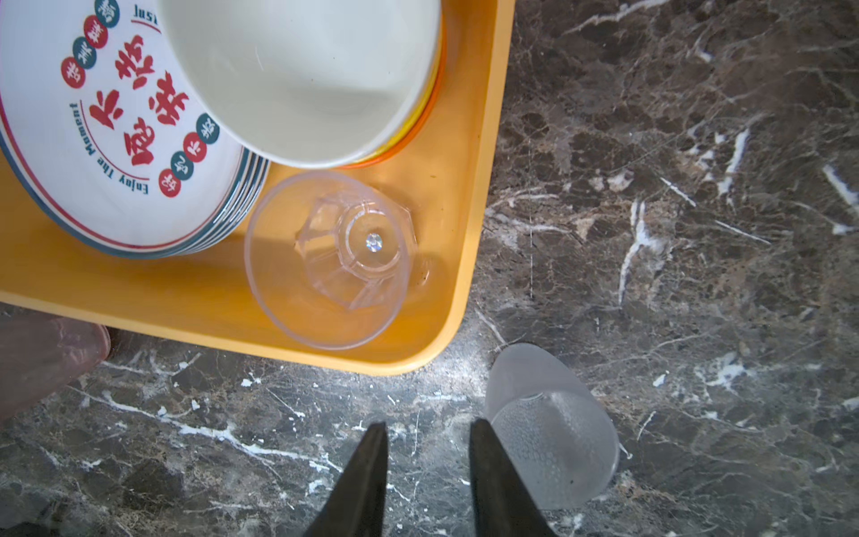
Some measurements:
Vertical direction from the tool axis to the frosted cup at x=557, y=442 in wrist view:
Down.
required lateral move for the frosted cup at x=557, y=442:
Right.
